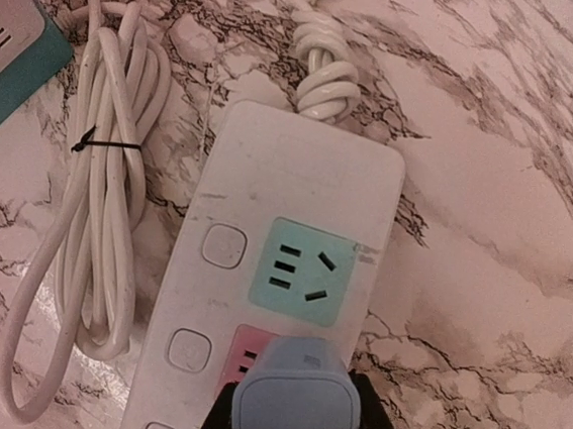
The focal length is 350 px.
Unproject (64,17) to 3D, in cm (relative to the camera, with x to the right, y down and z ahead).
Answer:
(-13.2, -11.9, 15.6)

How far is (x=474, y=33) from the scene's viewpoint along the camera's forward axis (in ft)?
0.637

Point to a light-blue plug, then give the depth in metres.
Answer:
(294, 406), 0.066 metres

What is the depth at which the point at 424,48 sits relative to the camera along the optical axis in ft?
0.612

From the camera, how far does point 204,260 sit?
0.412 ft

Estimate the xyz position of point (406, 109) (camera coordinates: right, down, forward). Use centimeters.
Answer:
(6.6, -5.7, 17.7)

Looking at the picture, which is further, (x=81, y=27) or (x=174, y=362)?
(x=81, y=27)

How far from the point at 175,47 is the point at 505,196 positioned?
205mm

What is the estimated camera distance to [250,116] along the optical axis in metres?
0.136

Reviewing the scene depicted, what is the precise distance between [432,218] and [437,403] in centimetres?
9.7

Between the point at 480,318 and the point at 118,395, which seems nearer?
the point at 118,395

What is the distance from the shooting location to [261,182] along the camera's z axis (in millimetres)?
132

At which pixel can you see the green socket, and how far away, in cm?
(303, 273), 12.7 cm

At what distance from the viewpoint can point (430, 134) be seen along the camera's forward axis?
0.176 m

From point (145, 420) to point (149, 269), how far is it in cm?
6.9

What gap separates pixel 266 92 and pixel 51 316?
0.160m

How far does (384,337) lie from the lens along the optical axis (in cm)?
15.5

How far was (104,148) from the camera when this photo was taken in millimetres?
134

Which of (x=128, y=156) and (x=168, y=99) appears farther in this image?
(x=168, y=99)

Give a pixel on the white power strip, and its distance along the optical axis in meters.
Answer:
(269, 184), 0.132 meters
